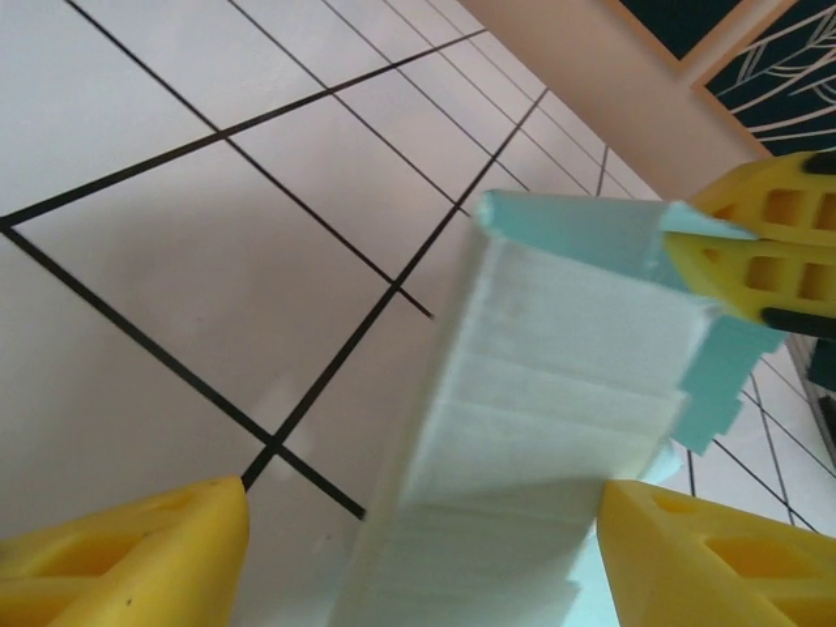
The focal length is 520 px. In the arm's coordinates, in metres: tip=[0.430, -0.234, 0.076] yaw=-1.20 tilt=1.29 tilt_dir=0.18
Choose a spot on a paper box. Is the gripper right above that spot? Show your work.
Paper box: pixel (561, 379)
Going straight down, the gripper lands at: (423, 504)
Offset right in the image ≈ 0.002 m
Offset up in the image ≈ 0.007 m
Image right, in the arm's axes = (cos(yaw), sin(yaw)) = (cos(-1.20), sin(-1.20)) = (0.362, -0.932)
Image up, in the arm's axes = (-sin(yaw), cos(yaw)) = (0.932, 0.362)
Move = offset right * image right + offset up * image up = 0.002 * (0.362, -0.932) + 0.007 * (0.932, 0.362) = (0.007, 0.001) m
Goal = tip + move = (0.430, -0.234) + (0.007, 0.001) = (0.437, -0.233) m
Distance to move = sqrt(0.007^2 + 0.001^2) = 0.007 m
Lined up (within 0.02 m)? 0.007 < 0.02, so yes
